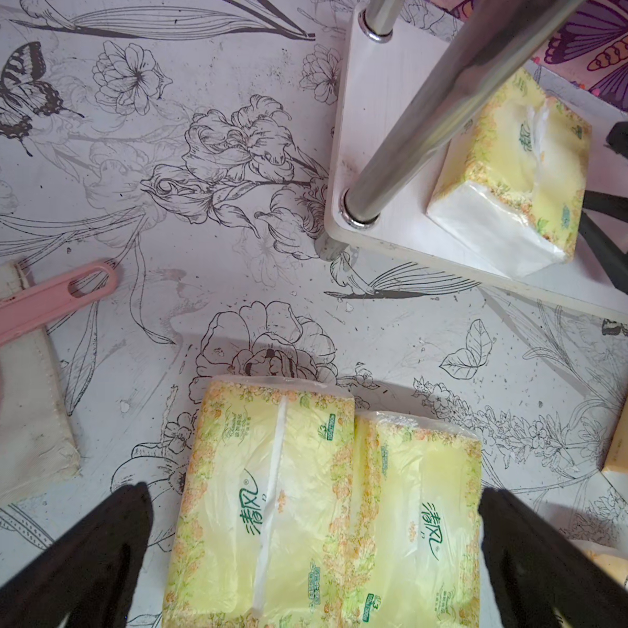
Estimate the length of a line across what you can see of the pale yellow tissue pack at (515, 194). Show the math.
Real size ~ 12.5 cm
Opposite edges: (470, 248), (580, 118)
Size in the image = sqrt((580 - 470)**2 + (248 - 118)**2) = 170 px
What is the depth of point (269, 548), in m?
0.19
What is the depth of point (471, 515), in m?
0.23
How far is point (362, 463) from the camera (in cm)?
22.1
